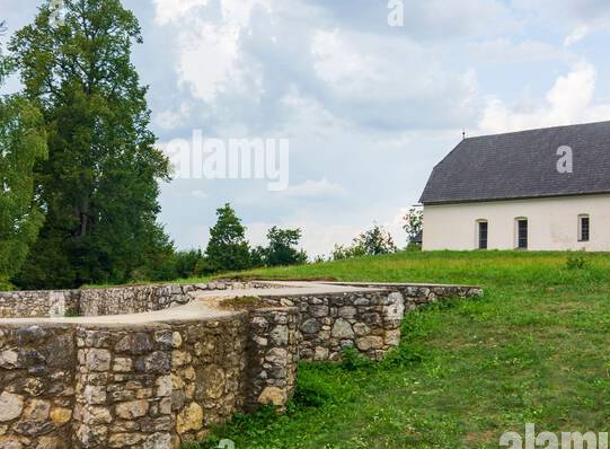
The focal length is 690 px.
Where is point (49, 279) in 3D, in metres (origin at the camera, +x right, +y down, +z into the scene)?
(-13.14, 2.80, 34.14)

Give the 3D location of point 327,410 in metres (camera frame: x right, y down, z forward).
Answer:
(0.24, 2.24, 8.47)

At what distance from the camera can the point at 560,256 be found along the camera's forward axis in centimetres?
3185

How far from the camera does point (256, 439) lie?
24.6ft

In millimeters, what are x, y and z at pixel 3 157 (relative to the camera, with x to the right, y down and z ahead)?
(-12950, -2878, 28346)

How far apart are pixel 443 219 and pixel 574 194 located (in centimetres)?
822

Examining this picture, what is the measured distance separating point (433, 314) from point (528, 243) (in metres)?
31.2

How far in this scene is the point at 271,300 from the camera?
9.41m

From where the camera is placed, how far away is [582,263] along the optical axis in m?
23.1

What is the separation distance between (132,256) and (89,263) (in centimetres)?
248

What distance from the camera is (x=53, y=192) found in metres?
34.9

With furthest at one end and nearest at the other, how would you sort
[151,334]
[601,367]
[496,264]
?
[496,264] > [601,367] > [151,334]

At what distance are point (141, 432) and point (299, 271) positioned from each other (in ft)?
80.0

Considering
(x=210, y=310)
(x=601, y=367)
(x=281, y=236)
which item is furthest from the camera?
(x=281, y=236)

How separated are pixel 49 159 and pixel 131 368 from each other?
30858 millimetres

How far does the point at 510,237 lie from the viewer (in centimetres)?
4322

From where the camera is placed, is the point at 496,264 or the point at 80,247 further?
the point at 80,247

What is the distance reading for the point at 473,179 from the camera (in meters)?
45.6

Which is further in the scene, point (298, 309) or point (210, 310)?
point (298, 309)

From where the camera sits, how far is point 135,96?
36.3 metres

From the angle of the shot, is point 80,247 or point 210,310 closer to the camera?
point 210,310

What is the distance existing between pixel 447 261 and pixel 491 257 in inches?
124

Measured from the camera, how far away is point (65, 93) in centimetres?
3448
